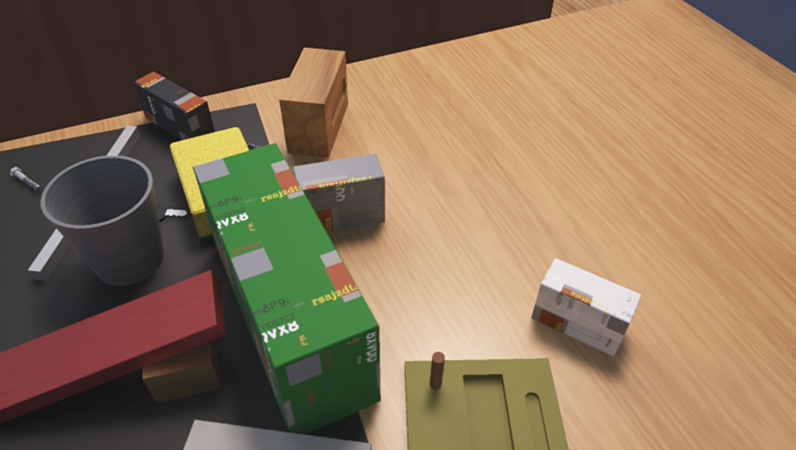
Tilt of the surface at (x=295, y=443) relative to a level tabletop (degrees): 0
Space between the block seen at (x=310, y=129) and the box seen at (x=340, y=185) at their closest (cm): 7
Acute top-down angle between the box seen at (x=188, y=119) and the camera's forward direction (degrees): 53
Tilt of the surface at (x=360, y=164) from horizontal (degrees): 0
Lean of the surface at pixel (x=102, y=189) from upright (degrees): 9
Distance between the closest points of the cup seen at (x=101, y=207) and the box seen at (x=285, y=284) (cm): 3
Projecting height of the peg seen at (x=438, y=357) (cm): 4
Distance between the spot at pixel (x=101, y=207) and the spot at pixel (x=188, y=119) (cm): 14
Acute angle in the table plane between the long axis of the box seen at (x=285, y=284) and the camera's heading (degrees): 27
